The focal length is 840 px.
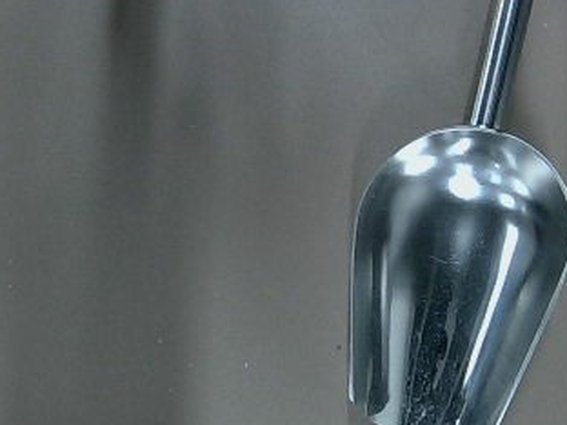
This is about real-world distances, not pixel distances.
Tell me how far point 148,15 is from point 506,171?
0.630 ft

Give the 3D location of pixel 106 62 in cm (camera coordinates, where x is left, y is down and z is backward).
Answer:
(8.8, -7.4, -42.2)

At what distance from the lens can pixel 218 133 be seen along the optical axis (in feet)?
1.371

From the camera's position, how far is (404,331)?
387mm

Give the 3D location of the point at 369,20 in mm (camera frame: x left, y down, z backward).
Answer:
(-43, -96, -423)

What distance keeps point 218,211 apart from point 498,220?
13.4 centimetres

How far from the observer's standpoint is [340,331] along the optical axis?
40.8 cm

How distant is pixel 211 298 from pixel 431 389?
0.114 m

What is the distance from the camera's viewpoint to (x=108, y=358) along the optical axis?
0.407m

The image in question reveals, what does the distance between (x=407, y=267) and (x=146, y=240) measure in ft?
0.421

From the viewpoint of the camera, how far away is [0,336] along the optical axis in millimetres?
409

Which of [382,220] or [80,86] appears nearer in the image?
[382,220]

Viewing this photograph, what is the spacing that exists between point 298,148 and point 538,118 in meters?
0.120

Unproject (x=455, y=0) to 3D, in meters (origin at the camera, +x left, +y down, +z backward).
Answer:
(-0.086, -0.106, -0.423)

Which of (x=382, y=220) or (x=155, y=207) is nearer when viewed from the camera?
(x=382, y=220)

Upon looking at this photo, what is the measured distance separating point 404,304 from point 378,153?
79 millimetres

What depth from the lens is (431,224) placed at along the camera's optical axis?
0.376 m

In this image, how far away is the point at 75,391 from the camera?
40.6 cm

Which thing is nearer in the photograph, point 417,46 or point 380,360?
point 380,360

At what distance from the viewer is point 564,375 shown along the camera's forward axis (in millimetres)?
404

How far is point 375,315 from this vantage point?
0.390 meters
